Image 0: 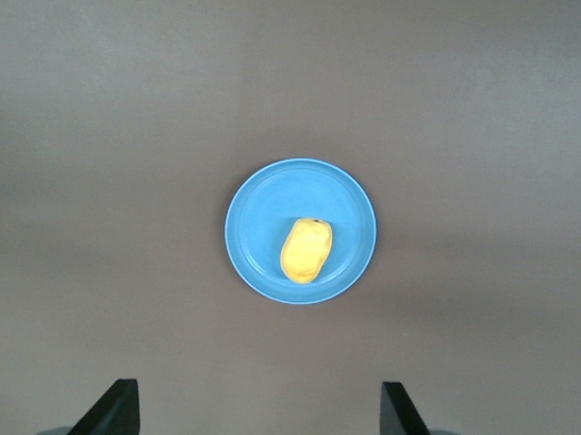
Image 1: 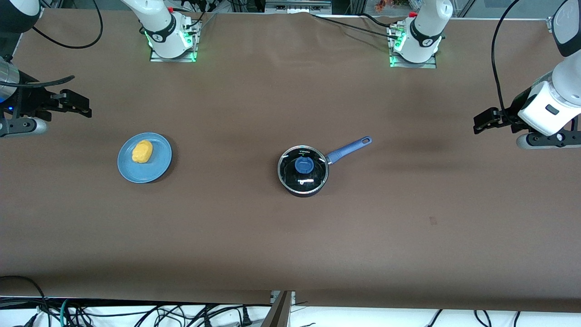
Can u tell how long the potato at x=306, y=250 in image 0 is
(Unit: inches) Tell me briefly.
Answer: Roughly 3.5 inches at its longest.
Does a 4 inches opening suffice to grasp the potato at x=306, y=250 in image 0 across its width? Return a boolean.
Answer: true
